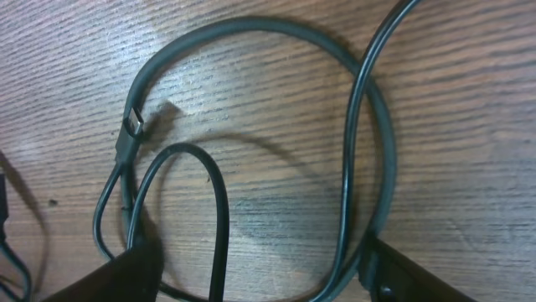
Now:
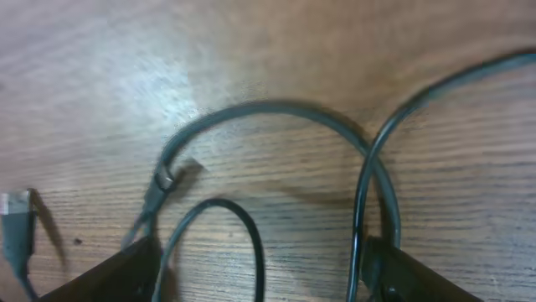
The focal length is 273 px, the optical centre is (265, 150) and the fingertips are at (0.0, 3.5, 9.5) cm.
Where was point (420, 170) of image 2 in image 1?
[414, 82]
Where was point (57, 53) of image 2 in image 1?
out of view
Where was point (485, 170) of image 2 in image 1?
[490, 75]
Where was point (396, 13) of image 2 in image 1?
out of view
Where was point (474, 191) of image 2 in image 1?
[477, 102]
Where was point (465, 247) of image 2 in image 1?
[465, 170]
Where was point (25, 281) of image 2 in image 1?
[5, 247]
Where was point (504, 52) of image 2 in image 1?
out of view
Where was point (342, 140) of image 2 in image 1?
[324, 55]
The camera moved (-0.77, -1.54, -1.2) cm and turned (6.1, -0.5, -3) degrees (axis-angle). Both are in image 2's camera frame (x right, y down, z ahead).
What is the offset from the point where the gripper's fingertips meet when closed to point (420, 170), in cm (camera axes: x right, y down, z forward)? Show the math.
Same point in image 1: (414, 82)
Lens distortion: small
Corrected for the turn = (414, 82) rotated by (-6.1, 0.5, 3) degrees = (417, 120)
Parallax in y = 120 − 170 = -50 px
Pixels from centre = 120 − 150 = -30 px
Depth = (focal length × move down − pixels from centre × move ahead) ÷ parallax = (273 × (-1.54) − (-30) × (-1.2)) ÷ (-50) = (-420.42 − 36) ÷ (-50) = -456.42 ÷ (-50) = 9.1 cm
Right of the camera = (x − centre x) × depth ÷ focal length = (420 − 265) × 9.1 ÷ 273 = 5.2 cm
Down from the camera = (y − centre y) × depth ÷ focal length = (170 − 150) × 9.1 ÷ 273 = 0.7 cm
From the fingertips = (right, down, depth) − fingertips = (5.2, 0.7, 9.1) − (0.0, 3.5, 9.5) = (5.2, -2.8, -0.4) cm
Between the fingers? no
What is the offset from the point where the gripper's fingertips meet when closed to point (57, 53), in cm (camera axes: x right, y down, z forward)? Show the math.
Same point in image 1: out of view, so can't triangulate
Depth by eye ≈ 13.2 cm
Right of the camera ≈ -10.2 cm
Down from the camera ≈ -4.8 cm
From the fingertips = (right, down, depth) − fingertips = (-10.2, -4.8, 13.2) − (0.0, 3.5, 9.5) = (-10.2, -8.3, 3.7) cm
Between the fingers? no
